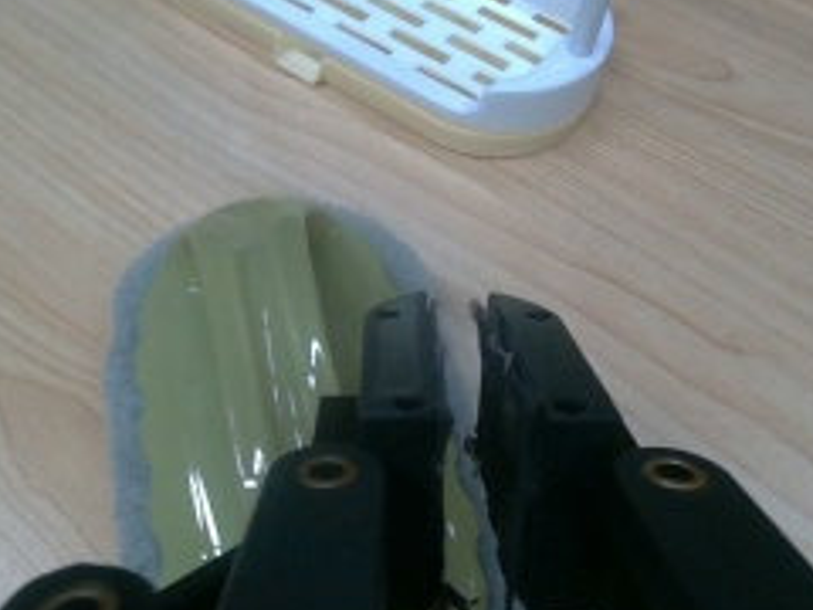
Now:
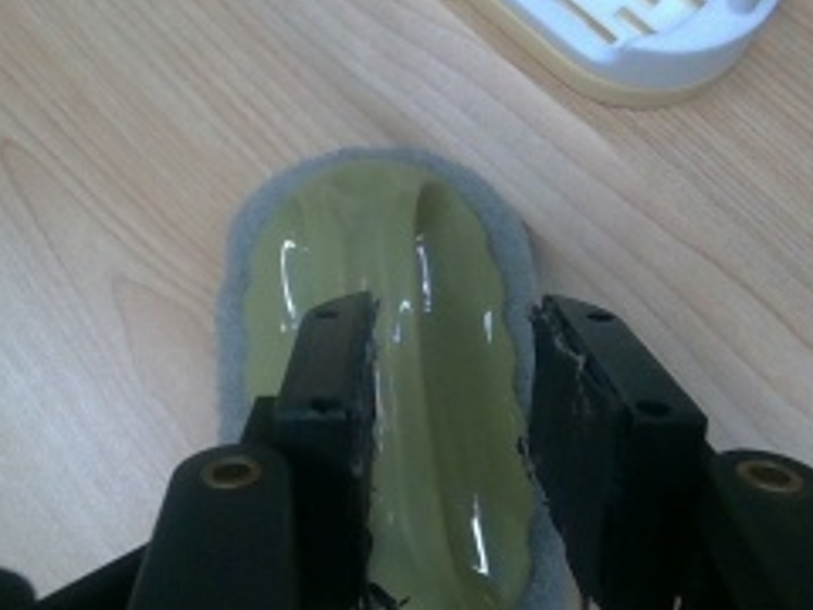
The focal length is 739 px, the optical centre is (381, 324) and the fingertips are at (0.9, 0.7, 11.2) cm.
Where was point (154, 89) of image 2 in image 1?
[31, 190]
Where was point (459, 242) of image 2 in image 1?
[355, 274]
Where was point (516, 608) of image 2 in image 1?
out of view
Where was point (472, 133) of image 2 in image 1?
[358, 196]
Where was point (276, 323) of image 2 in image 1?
[172, 376]
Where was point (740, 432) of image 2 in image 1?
[668, 430]
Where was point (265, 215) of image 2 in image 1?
[153, 271]
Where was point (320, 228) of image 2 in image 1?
[212, 263]
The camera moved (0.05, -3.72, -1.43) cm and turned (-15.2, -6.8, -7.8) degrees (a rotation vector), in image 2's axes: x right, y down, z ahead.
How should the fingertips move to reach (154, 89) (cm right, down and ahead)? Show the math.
In image 1: (31, 190)
Lens distortion: small
Without the rotation = (31, 190) rotated by (15.2, 6.8, 7.8) degrees = (141, -60)
Disparity in y = -60 - 89 = -149 px
Pixels from centre = -60 - 324 = -384 px
Depth = (focal length * move down - pixels from centre * move ahead) / disparity = (739 * (-3.72) - (-384) * (-1.43)) / (-149) = (-2749.08 - 549.12) / (-149) = -3298.2 / (-149) = 22.1 cm
Right of the camera = (x - centre x) * depth / focal length = (154 - 381) * 22.1 / 739 = -6.8 cm
Down from the camera = (y - centre y) * depth / focal length = (89 - 324) * 22.1 / 739 = -7.0 cm
From the fingertips = (right, down, depth) - fingertips = (-6.8, -7.0, 22.1) - (0.9, 0.7, 11.2) = (-7.7, -7.7, 10.9) cm
Between the fingers? no
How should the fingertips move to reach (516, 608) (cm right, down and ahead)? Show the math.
In image 1: out of view, so can't triangulate
Estimated depth: about 15.8 cm
Right of the camera = (x - centre x) * depth / focal length = (516 - 381) * 15.8 / 739 = 2.9 cm
Down from the camera = (y - centre y) * depth / focal length = (608 - 324) * 15.8 / 739 = 6.1 cm
From the fingertips = (right, down, depth) - fingertips = (2.9, 6.1, 15.8) - (0.9, 0.7, 11.2) = (2.0, 5.4, 4.6) cm
Between the fingers? no
